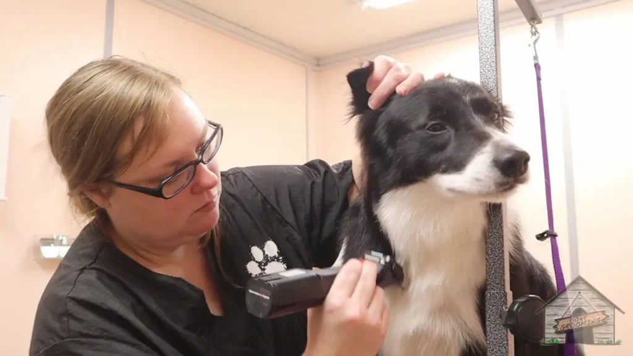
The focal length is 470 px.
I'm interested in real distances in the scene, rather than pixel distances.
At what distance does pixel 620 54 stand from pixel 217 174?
207 cm

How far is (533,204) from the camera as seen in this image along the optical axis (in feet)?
4.62

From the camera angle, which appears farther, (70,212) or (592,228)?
(592,228)

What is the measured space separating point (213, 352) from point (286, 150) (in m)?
2.30

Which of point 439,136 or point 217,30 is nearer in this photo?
point 439,136

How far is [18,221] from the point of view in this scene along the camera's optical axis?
189 cm

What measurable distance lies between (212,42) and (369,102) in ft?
6.15

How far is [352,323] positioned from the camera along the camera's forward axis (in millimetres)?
719

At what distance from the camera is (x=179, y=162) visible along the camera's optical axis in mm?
871

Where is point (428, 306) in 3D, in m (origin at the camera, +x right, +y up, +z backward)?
(0.23, -0.27, -0.97)

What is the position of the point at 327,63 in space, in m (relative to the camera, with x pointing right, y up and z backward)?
(0.08, 0.80, -3.27)

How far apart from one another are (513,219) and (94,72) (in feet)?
2.94

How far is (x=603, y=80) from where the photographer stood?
2188 mm

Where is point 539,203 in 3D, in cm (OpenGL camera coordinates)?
(71, -8, -150)

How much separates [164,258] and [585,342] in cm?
79

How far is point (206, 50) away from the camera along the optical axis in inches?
105

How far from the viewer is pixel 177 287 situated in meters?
0.90

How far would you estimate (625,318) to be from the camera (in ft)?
5.98

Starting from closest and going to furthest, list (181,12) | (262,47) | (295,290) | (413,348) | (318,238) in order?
(295,290) < (413,348) < (318,238) < (181,12) < (262,47)

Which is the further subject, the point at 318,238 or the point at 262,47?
the point at 262,47

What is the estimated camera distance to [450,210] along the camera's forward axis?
1.02 m

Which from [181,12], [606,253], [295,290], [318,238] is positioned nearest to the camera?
[295,290]

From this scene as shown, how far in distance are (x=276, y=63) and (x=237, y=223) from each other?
2.16m
